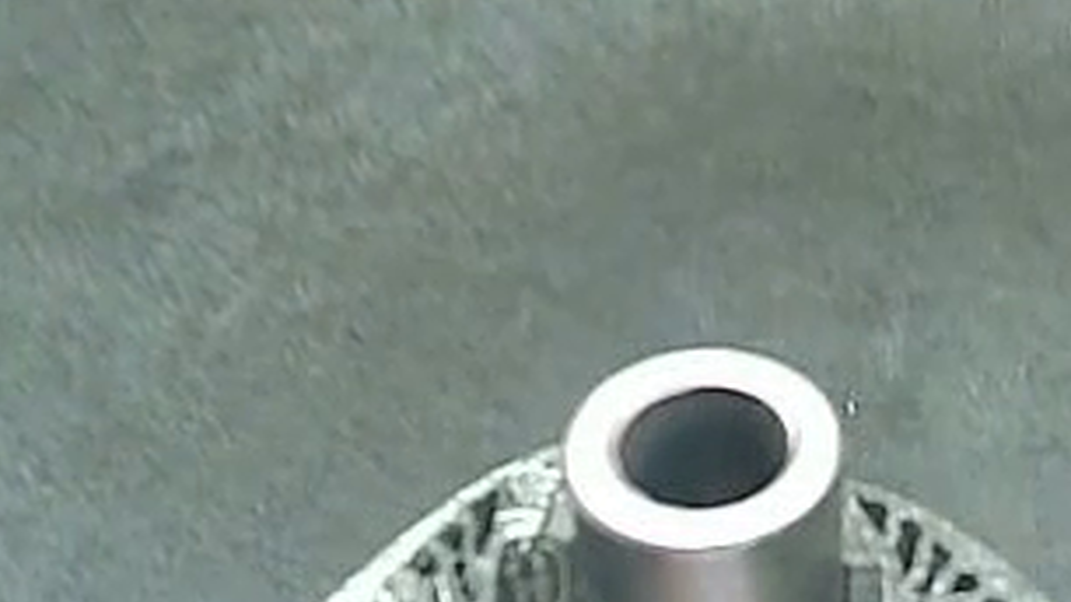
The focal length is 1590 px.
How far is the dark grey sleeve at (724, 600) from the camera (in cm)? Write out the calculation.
Actual span ≈ 2.1 cm
Opposite edges: (572, 600), (848, 600)
Span in pixels = 848 - 572 = 276 px
Depth = focal length × actual span / span in pixels = 1590 × 2.1 / 276 = 12.1 cm
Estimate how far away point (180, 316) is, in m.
0.315
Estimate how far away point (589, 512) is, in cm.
11.4
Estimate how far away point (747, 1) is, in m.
0.308
